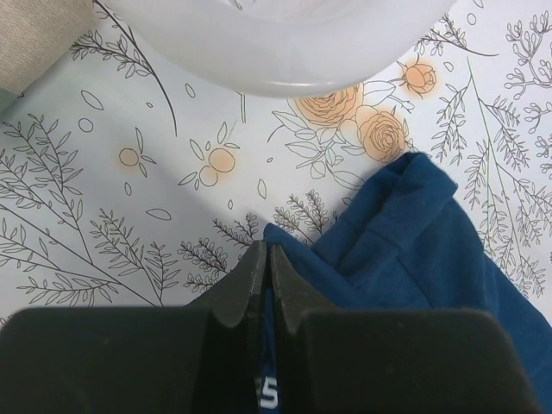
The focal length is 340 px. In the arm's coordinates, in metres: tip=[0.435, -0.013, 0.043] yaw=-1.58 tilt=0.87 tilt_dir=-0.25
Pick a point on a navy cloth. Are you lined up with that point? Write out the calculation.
Navy cloth: at (403, 249)
Going straight down, the gripper lands at: (254, 244)
Error right in the picture ≈ 0.079 m
Error up in the picture ≈ -0.004 m
Picture right, in the arm's axes = (cos(yaw), sin(yaw)) = (cos(-1.58), sin(-1.58)) = (-0.009, -1.000)
Picture up, in the arm's axes = (-sin(yaw), cos(yaw)) = (1.000, -0.009)
Move = error right × picture right + error up × picture up = 0.079 × (-0.009, -1.000) + (-0.004) × (1.000, -0.009) = (-0.005, -0.079) m
New position = tip + move = (0.435, -0.013) + (-0.005, -0.079) = (0.430, -0.092) m
Distance to move = √((-0.005)² + (-0.079)²) = 0.079 m
Lined up (within 0.02 m)? 0.079 ≥ 0.02, so no
